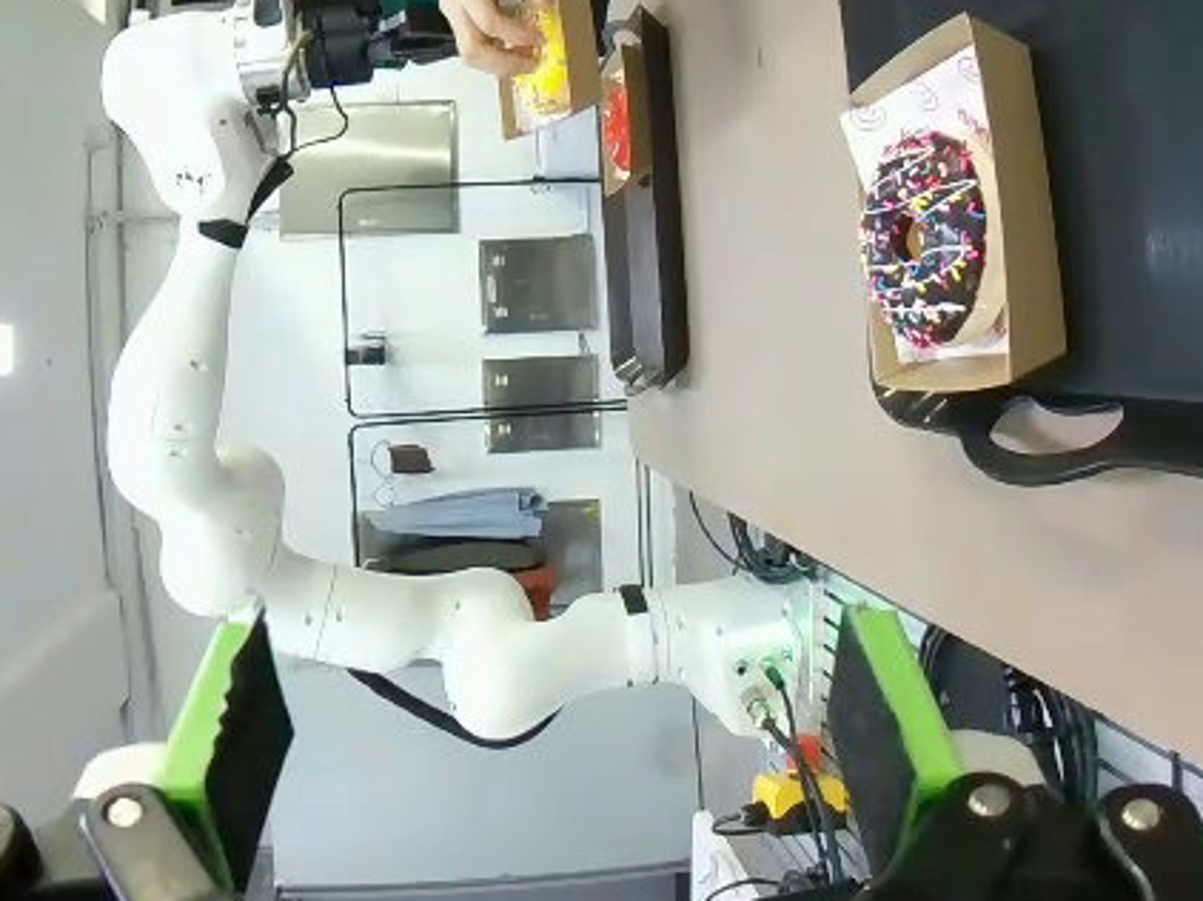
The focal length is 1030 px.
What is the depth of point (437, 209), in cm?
441.6
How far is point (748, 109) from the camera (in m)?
0.753
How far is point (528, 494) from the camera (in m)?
4.331
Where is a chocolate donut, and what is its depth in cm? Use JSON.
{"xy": [925, 198], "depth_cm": 40.4}
